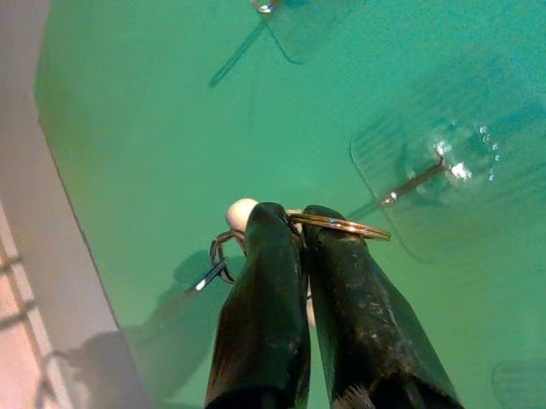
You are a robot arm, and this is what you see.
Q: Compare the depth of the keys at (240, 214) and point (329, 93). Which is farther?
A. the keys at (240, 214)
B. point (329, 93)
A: B. point (329, 93)
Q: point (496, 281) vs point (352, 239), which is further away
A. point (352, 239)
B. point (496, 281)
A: B. point (496, 281)
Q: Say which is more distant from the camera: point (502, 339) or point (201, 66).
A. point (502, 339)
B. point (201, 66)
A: B. point (201, 66)
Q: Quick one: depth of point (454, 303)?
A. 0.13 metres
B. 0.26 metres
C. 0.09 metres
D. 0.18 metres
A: A. 0.13 metres
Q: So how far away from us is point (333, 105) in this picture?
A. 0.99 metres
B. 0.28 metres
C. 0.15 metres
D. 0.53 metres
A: C. 0.15 metres
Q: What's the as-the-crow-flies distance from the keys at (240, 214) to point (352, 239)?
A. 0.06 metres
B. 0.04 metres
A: A. 0.06 metres
